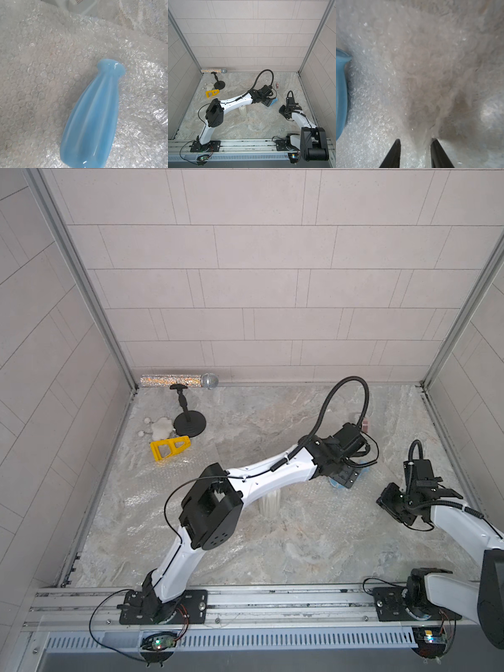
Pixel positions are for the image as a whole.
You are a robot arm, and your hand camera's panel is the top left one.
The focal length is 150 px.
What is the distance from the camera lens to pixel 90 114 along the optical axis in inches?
6.19

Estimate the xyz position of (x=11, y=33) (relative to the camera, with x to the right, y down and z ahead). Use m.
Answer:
(-0.106, -0.068, 0.223)

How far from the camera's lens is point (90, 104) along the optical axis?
162 mm

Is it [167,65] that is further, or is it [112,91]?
[167,65]

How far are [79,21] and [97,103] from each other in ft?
0.423

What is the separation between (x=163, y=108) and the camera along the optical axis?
20.9cm

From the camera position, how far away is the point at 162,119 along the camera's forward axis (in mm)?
206

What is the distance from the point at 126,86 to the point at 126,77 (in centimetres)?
1.3

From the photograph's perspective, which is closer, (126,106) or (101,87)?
(101,87)

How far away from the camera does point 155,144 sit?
0.652ft

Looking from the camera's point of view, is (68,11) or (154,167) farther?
(68,11)

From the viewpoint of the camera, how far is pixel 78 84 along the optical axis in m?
0.211

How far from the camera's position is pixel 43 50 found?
220 mm

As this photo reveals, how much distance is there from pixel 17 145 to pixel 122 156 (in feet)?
0.463

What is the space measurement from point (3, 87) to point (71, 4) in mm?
142

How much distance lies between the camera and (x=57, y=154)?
19.0 centimetres

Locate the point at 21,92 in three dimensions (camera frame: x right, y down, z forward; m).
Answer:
(-0.088, 0.011, 0.206)
